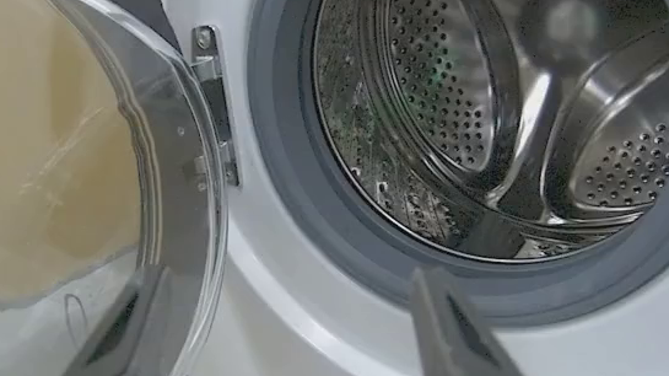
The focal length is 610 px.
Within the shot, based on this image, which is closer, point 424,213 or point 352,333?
point 352,333

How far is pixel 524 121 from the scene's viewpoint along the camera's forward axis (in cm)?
77.8

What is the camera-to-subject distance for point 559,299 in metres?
0.422

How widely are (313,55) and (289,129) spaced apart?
0.208 ft

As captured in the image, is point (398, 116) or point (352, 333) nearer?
point (352, 333)

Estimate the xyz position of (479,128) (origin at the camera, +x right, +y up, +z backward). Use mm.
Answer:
(188, 76, -816)

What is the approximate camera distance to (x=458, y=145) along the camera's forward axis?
83.8 cm

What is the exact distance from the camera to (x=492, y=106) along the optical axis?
797 millimetres

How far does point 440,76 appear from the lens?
825mm

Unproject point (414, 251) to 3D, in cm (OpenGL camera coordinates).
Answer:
(6.9, -5.6, -53.1)

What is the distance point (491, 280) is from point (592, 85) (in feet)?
1.180

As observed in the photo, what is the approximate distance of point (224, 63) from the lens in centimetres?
50.9

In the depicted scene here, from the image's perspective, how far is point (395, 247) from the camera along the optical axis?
53.4 cm

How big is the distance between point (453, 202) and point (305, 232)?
0.350 meters

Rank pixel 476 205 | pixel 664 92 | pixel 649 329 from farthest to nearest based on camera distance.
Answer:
pixel 476 205
pixel 664 92
pixel 649 329

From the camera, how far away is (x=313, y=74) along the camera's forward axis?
52.0 cm

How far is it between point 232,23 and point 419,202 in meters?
0.396

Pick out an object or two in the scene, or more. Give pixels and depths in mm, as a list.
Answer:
- drum (516, 69): 760 mm
- gasket (284, 121): 514 mm
